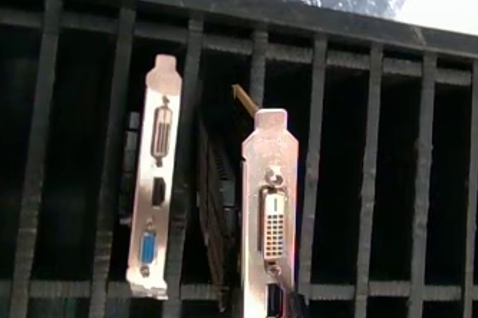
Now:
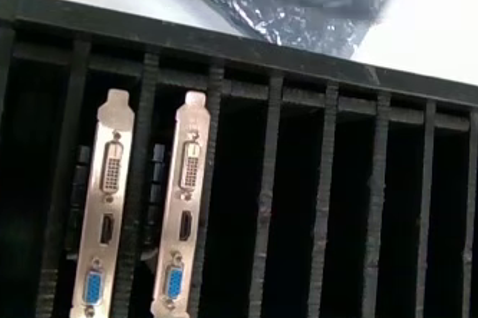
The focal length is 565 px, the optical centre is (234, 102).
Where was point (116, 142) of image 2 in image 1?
[166, 107]
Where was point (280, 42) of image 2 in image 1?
[322, 6]
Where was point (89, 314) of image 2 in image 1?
[145, 274]
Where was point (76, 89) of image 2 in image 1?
[123, 57]
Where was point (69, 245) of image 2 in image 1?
[122, 209]
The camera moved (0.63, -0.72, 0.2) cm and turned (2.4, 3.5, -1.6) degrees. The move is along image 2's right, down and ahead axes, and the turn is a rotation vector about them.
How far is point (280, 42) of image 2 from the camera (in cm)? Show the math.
Same point in image 1: (322, 6)
Lens distortion: small
Without the rotation = (322, 6) rotated by (-2.4, -3.5, 1.6) degrees = (289, 33)
Parallax in x = 289 - 280 = 9 px, too small to triangulate
Depth by eye: about 46.5 cm
